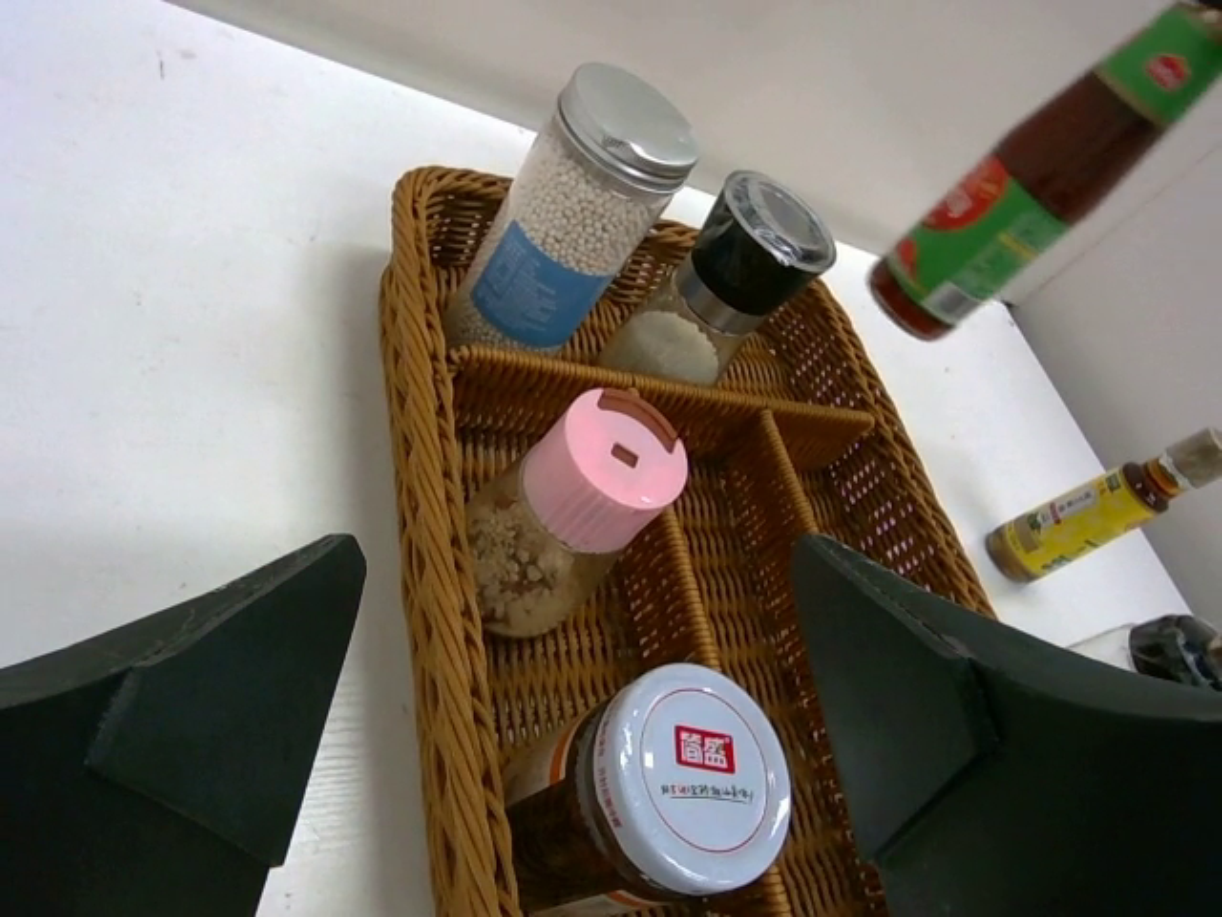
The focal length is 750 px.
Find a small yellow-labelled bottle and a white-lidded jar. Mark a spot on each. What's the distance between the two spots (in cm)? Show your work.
Small yellow-labelled bottle: pixel (1091, 516), depth ≈ 47.7 cm
White-lidded jar: pixel (676, 786), depth ≈ 20.3 cm
Gap across the image ≈ 30.3 cm
Depth gap = 47.7 - 20.3 = 27.4 cm
Straight-line distance = √(gap across the image² + depth gap²) = √(30.3² + 27.4²) = 40.9 cm
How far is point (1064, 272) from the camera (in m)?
0.83
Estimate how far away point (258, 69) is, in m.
0.44
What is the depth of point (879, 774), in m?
0.10
